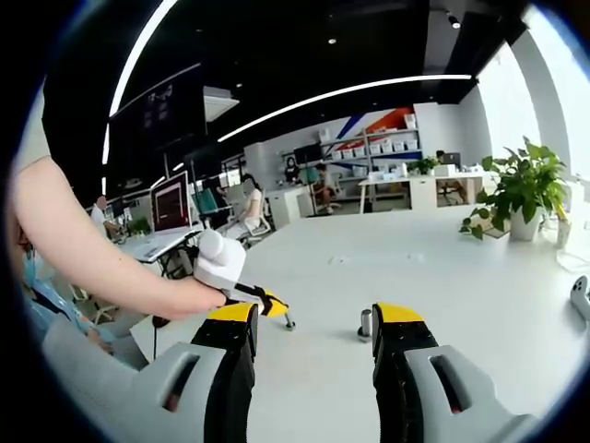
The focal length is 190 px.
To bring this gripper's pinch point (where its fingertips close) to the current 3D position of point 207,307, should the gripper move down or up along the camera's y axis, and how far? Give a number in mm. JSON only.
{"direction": "down", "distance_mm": 76}

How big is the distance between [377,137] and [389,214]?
12.853ft

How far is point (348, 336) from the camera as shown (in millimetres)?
315

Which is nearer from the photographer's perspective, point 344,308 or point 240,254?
point 240,254

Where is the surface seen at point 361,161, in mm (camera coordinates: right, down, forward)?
(1299, -1414, 4380)

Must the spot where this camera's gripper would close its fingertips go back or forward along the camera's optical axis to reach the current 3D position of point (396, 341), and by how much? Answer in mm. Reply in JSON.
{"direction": "back", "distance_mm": 64}

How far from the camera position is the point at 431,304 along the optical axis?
328mm

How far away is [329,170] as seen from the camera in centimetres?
462.9

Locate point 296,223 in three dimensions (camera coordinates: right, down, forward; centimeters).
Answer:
(-7.1, 1.8, 122.3)

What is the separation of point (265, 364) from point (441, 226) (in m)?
0.814

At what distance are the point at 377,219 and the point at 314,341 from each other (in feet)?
2.636

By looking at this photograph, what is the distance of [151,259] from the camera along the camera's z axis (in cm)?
50.9

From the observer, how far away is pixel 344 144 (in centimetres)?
440.5

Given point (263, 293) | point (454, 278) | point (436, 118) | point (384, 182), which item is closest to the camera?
point (263, 293)

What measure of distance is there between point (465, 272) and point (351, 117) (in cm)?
471.5

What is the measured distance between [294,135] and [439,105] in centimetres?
382.9

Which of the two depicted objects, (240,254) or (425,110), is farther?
(425,110)

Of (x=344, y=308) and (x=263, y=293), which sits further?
(x=344, y=308)

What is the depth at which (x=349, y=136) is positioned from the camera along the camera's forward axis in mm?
4340

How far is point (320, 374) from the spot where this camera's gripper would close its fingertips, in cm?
22.5

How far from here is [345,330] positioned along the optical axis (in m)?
0.332

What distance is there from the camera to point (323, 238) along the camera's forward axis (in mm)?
874

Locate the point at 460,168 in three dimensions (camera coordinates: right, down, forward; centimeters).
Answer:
(268.2, -92.2, 253.6)

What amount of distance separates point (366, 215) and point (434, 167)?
92.73 inches

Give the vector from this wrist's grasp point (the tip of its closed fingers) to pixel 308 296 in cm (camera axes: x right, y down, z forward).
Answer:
(-1.0, 14.0, 34.6)

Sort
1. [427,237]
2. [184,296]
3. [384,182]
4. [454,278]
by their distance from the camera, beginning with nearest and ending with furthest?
[184,296]
[454,278]
[427,237]
[384,182]

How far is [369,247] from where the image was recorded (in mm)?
684
